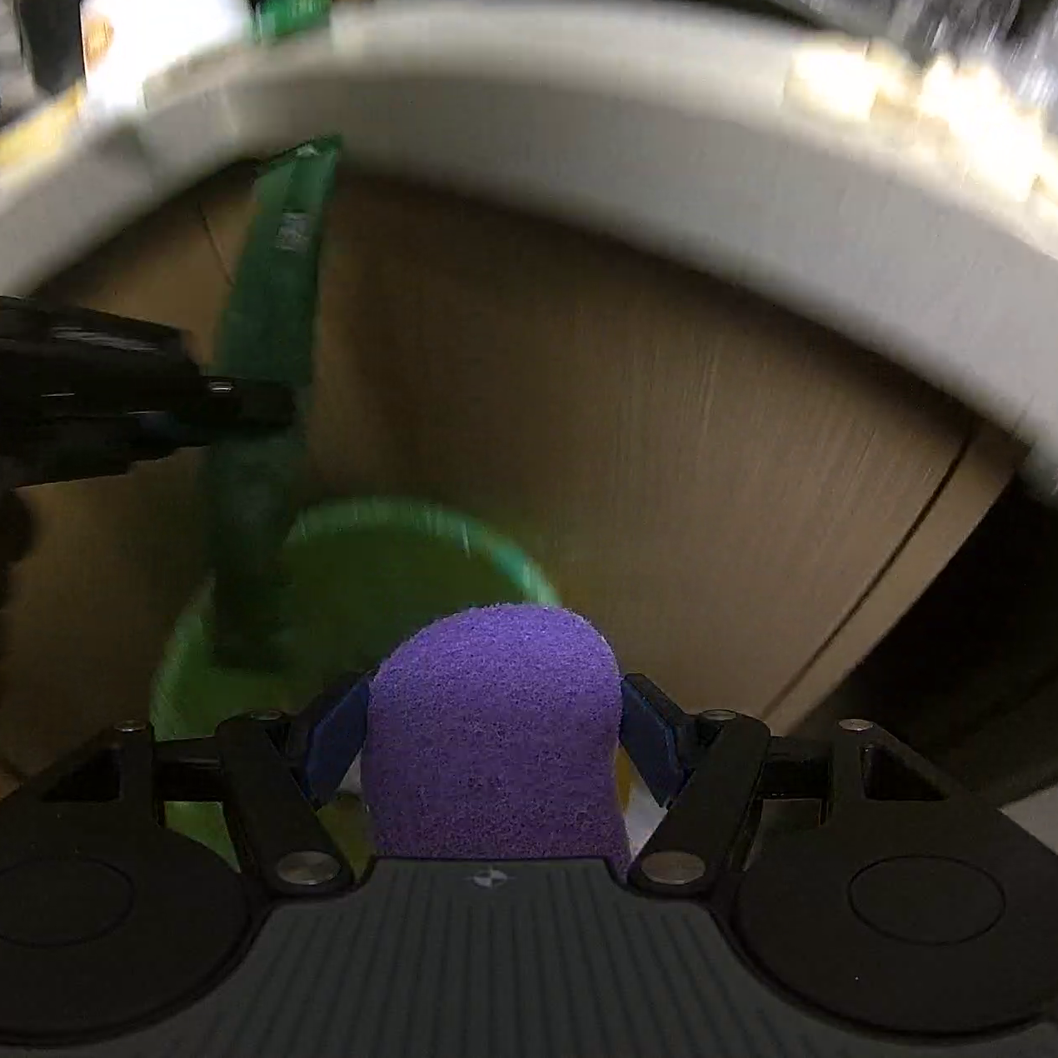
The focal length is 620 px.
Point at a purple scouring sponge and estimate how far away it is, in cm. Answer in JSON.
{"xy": [496, 726], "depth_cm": 11.7}
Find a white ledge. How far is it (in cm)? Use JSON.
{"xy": [566, 167], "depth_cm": 19.1}
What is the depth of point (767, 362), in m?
0.221
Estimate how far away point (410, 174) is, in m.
0.260
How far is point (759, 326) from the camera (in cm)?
21.2
